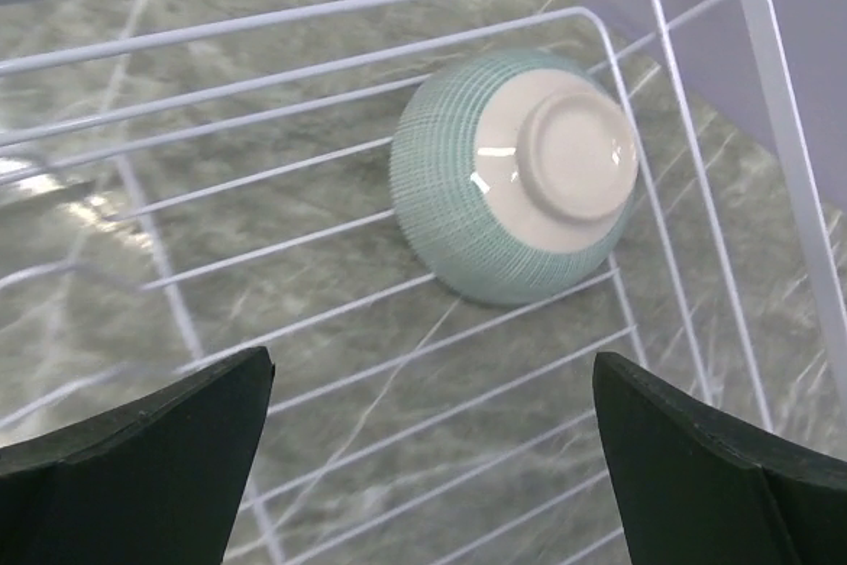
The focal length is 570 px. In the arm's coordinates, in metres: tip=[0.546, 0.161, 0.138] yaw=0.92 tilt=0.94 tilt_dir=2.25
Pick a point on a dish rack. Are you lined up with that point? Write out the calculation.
Dish rack: at (10, 158)
Where the gripper would land if it went straight down: (360, 339)
Gap right in the image ~ -0.136 m
Gap up in the image ~ 0.070 m
Image right, in the arm's axes = (cos(yaw), sin(yaw)) = (cos(0.92), sin(0.92)) = (0.606, 0.796)
Image up, in the arm's axes = (-sin(yaw), cos(yaw)) = (-0.796, 0.606)
Move = gap right * image right + gap up * image up = -0.136 * (0.606, 0.796) + 0.070 * (-0.796, 0.606) = (-0.138, -0.066) m
Target = tip + move = (0.546, 0.161) + (-0.138, -0.066) = (0.408, 0.095) m
Distance to move = sqrt((-0.138)**2 + (-0.066)**2) = 0.153 m
Lined up (within 0.02 m)? 0.153 >= 0.02, so no
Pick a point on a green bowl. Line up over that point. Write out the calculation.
Green bowl: at (448, 223)
Where the gripper would land if it went straight down: (360, 339)
Gap right in the image ~ 0.025 m
Gap up in the image ~ 0.047 m
Image right, in the arm's axes = (cos(yaw), sin(yaw)) = (cos(0.92), sin(0.92)) = (0.606, 0.796)
Image up, in the arm's axes = (-sin(yaw), cos(yaw)) = (-0.796, 0.606)
Move = gap right * image right + gap up * image up = 0.025 * (0.606, 0.796) + 0.047 * (-0.796, 0.606) = (-0.022, 0.048) m
Target = tip + move = (0.546, 0.161) + (-0.022, 0.048) = (0.524, 0.209) m
Distance to move = sqrt((-0.022)**2 + 0.048**2) = 0.053 m
Lined up before the move (within 0.02 m)? 0.053 >= 0.02, so no
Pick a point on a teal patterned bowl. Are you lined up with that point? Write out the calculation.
Teal patterned bowl: at (513, 164)
Where the gripper would land if it went straight down: (360, 339)
Gap right in the image ~ 0.044 m
Gap up in the image ~ 0.068 m
Image right, in the arm's axes = (cos(yaw), sin(yaw)) = (cos(0.92), sin(0.92)) = (0.606, 0.796)
Image up, in the arm's axes = (-sin(yaw), cos(yaw)) = (-0.796, 0.606)
Move = gap right * image right + gap up * image up = 0.044 * (0.606, 0.796) + 0.068 * (-0.796, 0.606) = (-0.027, 0.076) m
Target = tip + move = (0.546, 0.161) + (-0.027, 0.076) = (0.519, 0.237) m
Distance to move = sqrt((-0.027)**2 + 0.076**2) = 0.081 m
Lined up (within 0.02 m)? 0.081 >= 0.02, so no
